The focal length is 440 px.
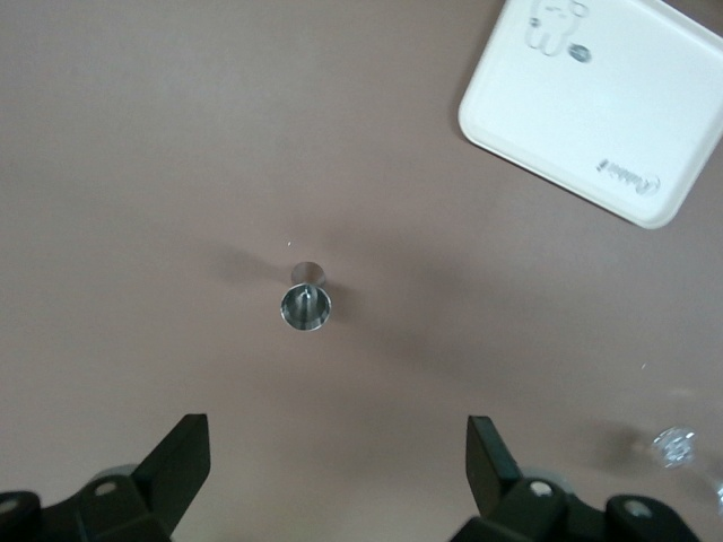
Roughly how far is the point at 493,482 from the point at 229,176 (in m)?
0.451

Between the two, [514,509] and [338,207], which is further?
[338,207]

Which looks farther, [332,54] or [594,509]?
[332,54]

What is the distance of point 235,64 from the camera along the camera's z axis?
0.465 metres

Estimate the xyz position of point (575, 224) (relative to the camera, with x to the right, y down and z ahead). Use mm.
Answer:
(264, -65, 547)

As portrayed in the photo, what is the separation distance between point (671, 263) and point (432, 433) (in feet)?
1.283

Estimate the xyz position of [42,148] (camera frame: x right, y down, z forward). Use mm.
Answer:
(-346, -137, 465)

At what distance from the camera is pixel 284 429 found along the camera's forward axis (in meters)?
0.577

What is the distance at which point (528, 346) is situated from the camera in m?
0.583

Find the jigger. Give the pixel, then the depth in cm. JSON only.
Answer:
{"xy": [306, 303], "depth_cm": 42.6}

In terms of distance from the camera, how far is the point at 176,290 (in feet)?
1.697

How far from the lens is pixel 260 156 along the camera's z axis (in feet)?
1.607

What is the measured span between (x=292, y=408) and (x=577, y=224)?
1.424 ft

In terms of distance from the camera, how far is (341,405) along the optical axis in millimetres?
577

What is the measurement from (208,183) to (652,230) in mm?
553

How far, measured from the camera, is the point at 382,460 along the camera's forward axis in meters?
0.603

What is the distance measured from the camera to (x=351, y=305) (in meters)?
0.544

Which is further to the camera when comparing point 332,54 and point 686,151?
point 686,151
